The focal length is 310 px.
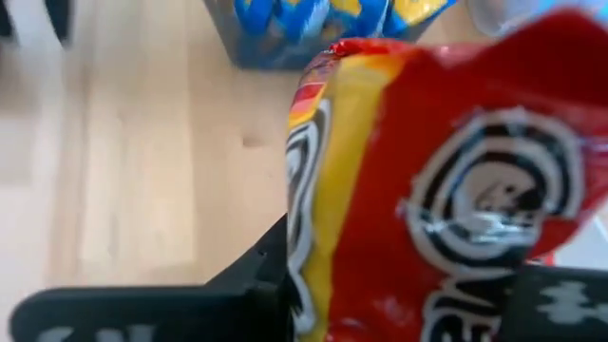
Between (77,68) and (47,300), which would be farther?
(77,68)

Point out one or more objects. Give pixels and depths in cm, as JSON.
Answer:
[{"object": "red noodle packet", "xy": [446, 191], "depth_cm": 5.3}]

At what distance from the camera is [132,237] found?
0.860 ft

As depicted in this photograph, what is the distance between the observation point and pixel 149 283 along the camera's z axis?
250mm

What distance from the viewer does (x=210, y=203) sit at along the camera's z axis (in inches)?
10.79

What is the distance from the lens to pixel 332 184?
0.183ft

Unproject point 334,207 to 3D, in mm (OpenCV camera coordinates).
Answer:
(6, 7, 56)

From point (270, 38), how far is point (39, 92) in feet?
0.793

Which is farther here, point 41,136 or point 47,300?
point 41,136

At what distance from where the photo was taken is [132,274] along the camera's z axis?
0.253m

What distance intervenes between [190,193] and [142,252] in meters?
0.062

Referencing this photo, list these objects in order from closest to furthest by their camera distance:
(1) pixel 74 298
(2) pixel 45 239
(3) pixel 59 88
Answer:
(1) pixel 74 298 < (2) pixel 45 239 < (3) pixel 59 88

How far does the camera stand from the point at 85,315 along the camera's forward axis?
3.6 cm

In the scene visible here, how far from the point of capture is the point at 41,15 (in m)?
0.338

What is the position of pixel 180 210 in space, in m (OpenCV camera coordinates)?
(-0.108, 0.035, 0.271)

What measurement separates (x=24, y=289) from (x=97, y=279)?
0.057m

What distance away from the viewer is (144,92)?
1.013ft

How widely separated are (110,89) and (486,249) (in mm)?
355
